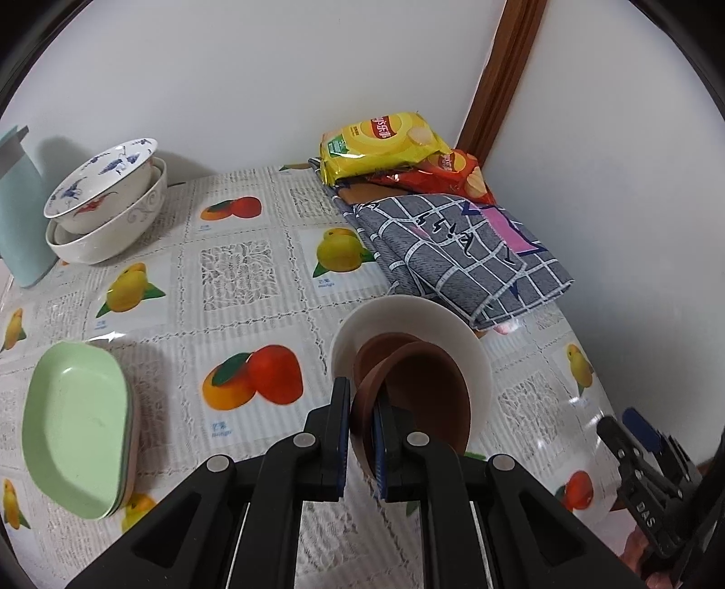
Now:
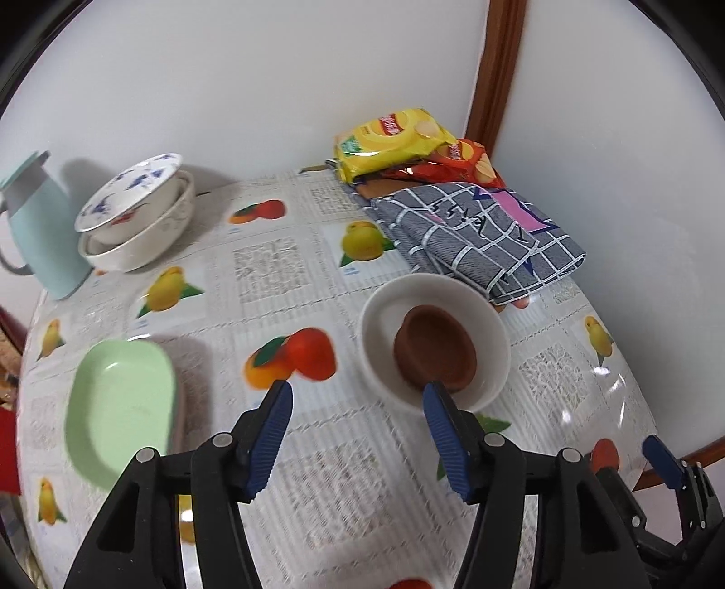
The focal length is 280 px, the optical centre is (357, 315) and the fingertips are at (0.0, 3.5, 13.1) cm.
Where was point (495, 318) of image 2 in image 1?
[478, 347]
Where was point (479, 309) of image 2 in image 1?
[462, 336]
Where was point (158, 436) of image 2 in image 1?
[113, 450]
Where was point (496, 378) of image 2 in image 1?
[477, 412]
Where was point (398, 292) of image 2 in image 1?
[378, 314]
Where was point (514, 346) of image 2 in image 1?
[494, 375]
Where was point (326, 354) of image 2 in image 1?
[291, 376]
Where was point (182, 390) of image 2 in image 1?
[137, 403]
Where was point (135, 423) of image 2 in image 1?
[90, 434]
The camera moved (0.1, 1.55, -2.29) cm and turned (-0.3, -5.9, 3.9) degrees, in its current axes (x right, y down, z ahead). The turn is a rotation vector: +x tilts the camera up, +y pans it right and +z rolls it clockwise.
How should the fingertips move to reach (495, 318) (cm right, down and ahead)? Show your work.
In image 1: (478, 347)
Lens distortion: too large to triangulate
Estimated depth ≈ 21.1 cm
Right of the camera ≈ 11.4 cm
Down from the camera ≈ 0.3 cm
From the fingertips = (right, down, depth) - fingertips = (11.4, 0.3, 21.1) - (0.0, 3.5, 13.1) = (11.4, -3.2, 8.0) cm
Between the fingers? no
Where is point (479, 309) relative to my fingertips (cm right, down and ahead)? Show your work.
In image 1: (462, 336)
Lens distortion: too large to triangulate
Estimated depth ≈ 22.2 cm
Right of the camera ≈ 10.3 cm
Down from the camera ≈ -0.5 cm
From the fingertips = (right, down, depth) - fingertips = (10.3, -0.5, 22.2) - (0.0, 3.5, 13.1) = (10.3, -4.0, 9.1) cm
Between the fingers? no
